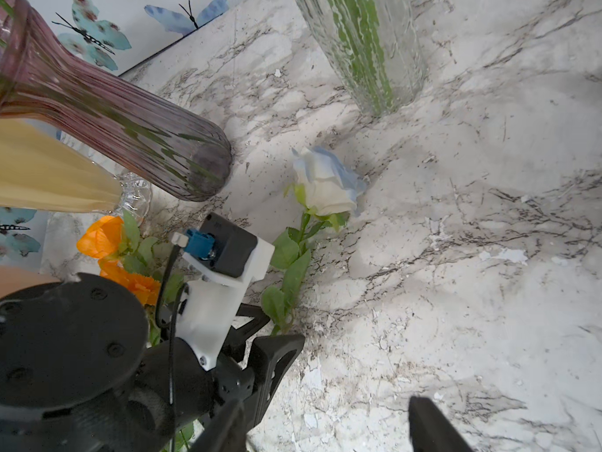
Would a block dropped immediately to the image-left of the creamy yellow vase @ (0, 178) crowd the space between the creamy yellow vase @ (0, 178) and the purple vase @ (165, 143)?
no
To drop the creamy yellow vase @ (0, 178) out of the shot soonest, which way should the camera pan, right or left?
right
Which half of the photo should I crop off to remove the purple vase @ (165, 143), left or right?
left
